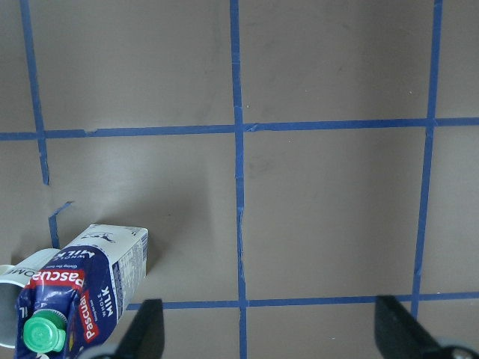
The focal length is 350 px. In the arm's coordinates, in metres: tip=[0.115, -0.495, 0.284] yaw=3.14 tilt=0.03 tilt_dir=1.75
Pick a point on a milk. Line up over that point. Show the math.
Milk: pixel (83, 288)
Spot straight below the gripper: (249, 194)
Error right in the image ≈ -0.149 m
Error up in the image ≈ -0.050 m
Image right, in the arm's axes = (cos(yaw), sin(yaw)) = (cos(3.14), sin(3.14)) = (-1.000, 0.002)
Image up, in the arm's axes = (-sin(yaw), cos(yaw)) = (-0.002, -1.000)
Move = error right × image right + error up × image up = -0.149 × (-1.000, 0.002) + (-0.050) × (-0.002, -1.000) = (0.149, 0.050) m
Goal = tip + move = (0.115, -0.495) + (0.149, 0.050) = (0.264, -0.445) m
Distance to move = √(0.149² + 0.050²) = 0.157 m
Lined up before moving (within 0.02 m)? 0.157 ≥ 0.02, so no
